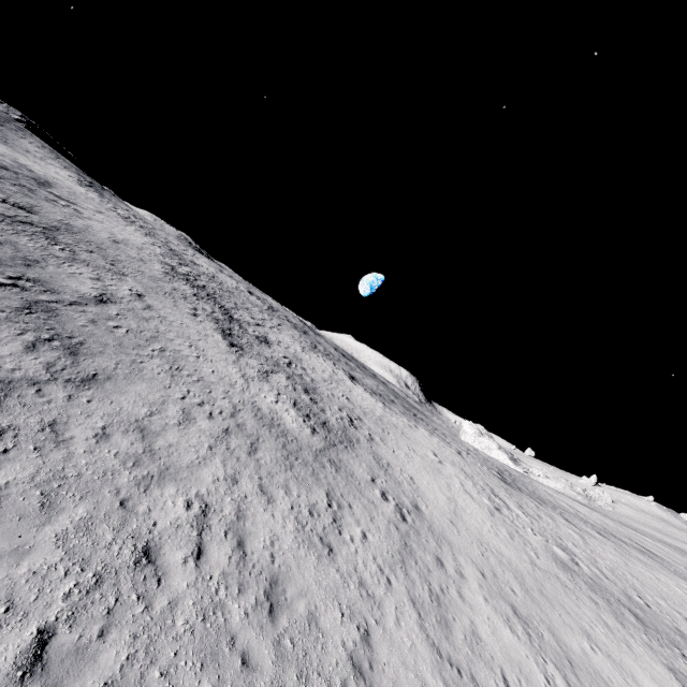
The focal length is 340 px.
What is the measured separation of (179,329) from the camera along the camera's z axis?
63.9ft

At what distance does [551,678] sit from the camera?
10.4 metres

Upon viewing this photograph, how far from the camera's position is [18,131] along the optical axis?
6344cm

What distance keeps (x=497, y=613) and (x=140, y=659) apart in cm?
1157

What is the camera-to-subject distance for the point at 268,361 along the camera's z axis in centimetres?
2456

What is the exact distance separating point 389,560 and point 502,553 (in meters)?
8.38

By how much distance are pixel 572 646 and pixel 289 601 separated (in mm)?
11592

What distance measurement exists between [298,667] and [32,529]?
5.72 metres

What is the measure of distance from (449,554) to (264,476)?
825 centimetres

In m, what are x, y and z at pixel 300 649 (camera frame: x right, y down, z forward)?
(-0.91, 6.40, 7.17)

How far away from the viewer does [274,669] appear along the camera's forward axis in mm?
6586

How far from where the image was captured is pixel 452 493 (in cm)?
2041

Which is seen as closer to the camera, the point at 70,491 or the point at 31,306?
the point at 70,491

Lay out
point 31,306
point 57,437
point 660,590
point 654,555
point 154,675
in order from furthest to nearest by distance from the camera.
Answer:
point 654,555
point 660,590
point 31,306
point 57,437
point 154,675

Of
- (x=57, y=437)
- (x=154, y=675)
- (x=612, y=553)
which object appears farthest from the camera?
(x=612, y=553)

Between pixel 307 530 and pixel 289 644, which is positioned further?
pixel 307 530

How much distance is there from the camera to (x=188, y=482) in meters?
9.48

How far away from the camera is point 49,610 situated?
17.9 ft

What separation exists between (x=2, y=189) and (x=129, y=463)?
973 inches

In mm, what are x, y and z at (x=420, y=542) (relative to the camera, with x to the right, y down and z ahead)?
(3011, 7812, 13477)

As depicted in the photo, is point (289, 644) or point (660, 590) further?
point (660, 590)

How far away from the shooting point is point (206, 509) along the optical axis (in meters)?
9.02

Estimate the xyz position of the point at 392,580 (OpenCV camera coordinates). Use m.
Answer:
(1.51, 7.33, 10.63)
